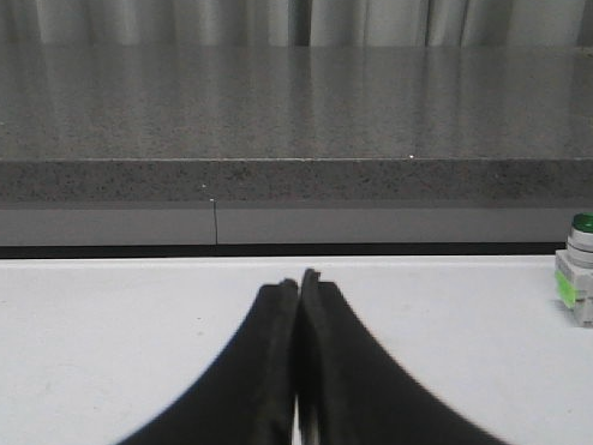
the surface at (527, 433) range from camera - 35.8 cm
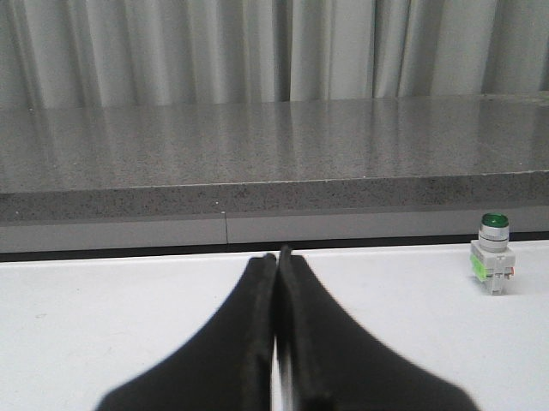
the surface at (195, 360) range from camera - 6.9 cm
